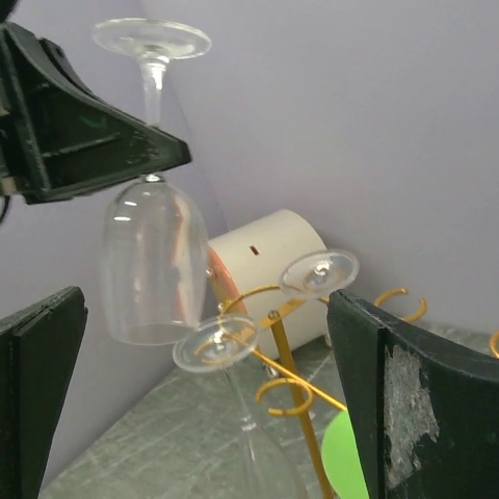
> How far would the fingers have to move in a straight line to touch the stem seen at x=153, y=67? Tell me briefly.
My estimate: 15.7 cm.
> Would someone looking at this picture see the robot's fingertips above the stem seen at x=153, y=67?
No.
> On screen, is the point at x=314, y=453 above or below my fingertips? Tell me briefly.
In the photo, the point at x=314, y=453 is below the fingertips.
